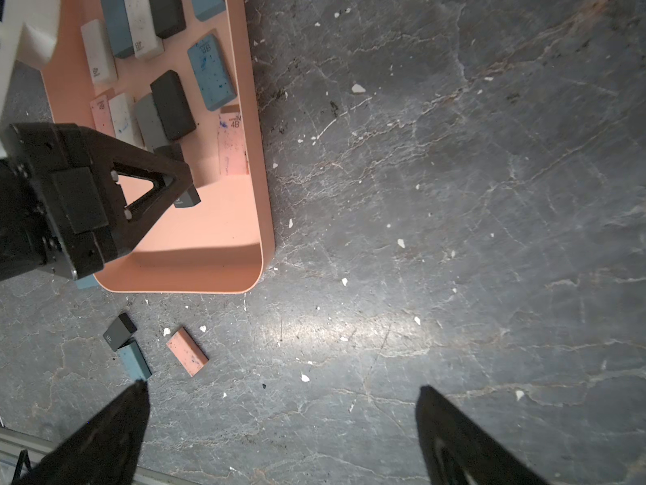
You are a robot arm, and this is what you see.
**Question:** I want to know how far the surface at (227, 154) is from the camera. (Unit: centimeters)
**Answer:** 21

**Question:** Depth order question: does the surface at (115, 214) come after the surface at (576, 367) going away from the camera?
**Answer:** No.

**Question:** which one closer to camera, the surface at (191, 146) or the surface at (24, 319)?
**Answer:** surface at (191, 146)

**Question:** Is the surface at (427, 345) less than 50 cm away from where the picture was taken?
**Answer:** Yes.

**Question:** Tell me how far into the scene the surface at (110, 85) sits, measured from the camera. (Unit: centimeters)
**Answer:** 23

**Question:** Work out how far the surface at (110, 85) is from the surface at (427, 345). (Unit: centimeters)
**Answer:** 35

